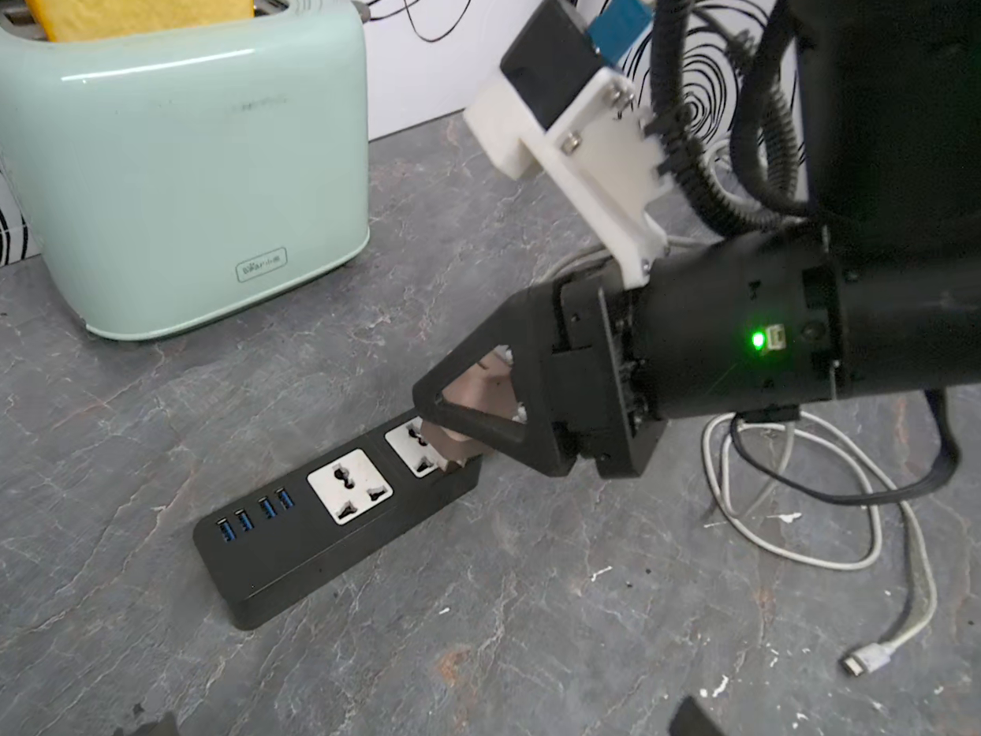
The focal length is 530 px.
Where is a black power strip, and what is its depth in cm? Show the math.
Location: (325, 531)
Edges: (309, 462), (366, 557)
Apparent span = √((366 − 309)² + (557 − 462)²) = 111 px
Physical span ≈ 5.6 cm
Distance from the camera = focal length × physical span / apparent span = 530 × 5.6 / 111 = 26.7 cm
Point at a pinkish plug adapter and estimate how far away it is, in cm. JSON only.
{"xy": [476, 404], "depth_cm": 23.0}
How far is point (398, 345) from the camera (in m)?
0.391
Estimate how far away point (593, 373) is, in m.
0.176
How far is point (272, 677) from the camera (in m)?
0.248
